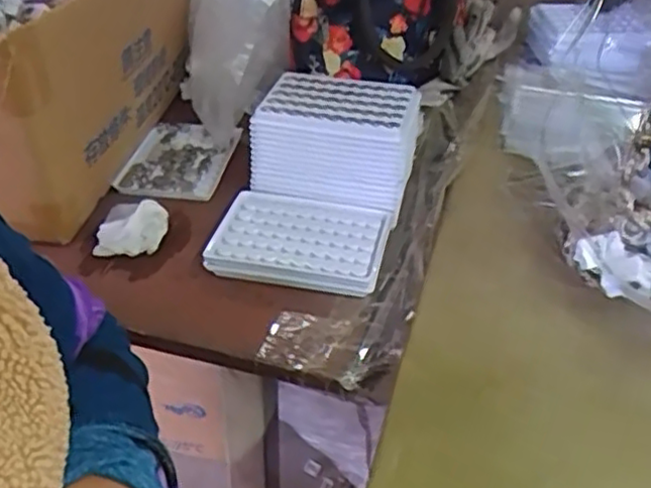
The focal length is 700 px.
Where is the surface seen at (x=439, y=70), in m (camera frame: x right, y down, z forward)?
(0.120, -0.184, 0.736)

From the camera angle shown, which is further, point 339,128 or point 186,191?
point 186,191

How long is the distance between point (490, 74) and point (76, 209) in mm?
435

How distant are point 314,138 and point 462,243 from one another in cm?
15.2

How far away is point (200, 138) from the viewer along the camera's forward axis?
27.03 inches

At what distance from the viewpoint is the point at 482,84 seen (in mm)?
715

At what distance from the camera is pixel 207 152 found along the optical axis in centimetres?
66.8

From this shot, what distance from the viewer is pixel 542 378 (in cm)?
40.4

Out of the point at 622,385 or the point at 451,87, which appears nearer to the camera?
the point at 622,385

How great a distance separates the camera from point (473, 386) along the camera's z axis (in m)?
0.40

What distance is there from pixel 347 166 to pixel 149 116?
237 mm

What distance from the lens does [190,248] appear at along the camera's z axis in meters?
0.57

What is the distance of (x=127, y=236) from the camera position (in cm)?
54.1

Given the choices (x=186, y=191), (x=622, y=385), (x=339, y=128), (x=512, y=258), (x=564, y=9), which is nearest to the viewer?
(x=622, y=385)

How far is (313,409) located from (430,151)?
0.57 meters

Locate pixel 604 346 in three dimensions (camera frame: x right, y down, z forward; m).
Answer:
(0.169, 0.062, 0.424)

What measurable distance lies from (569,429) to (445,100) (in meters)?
0.42

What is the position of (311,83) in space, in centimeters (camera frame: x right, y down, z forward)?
(-1.2, -13.9, 60.2)

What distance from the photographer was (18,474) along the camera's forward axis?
0.787 ft

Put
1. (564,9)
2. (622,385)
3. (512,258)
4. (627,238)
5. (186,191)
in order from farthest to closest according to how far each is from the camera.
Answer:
(564,9), (186,191), (512,258), (627,238), (622,385)

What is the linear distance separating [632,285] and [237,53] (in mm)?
410

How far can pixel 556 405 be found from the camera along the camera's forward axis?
387 millimetres
